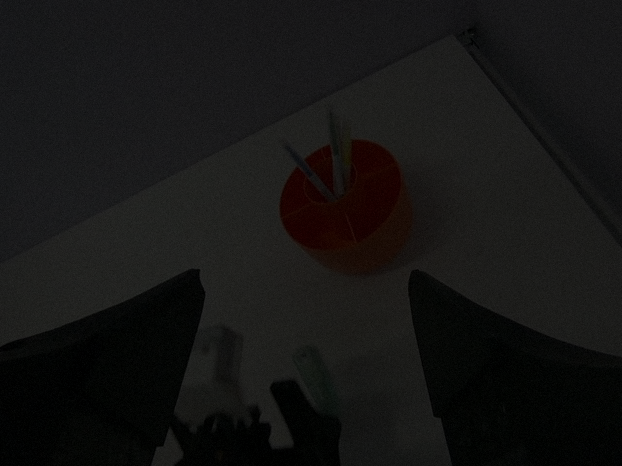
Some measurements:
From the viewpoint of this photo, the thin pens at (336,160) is 16 in away.
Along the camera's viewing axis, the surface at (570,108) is 18 in out.
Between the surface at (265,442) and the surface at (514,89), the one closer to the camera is the surface at (265,442).
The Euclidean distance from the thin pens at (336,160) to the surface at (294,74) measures 11 in.
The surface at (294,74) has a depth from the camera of 24 in.
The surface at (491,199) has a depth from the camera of 18 in.
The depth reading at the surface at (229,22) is 21 in.
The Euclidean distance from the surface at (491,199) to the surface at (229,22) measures 17 in.
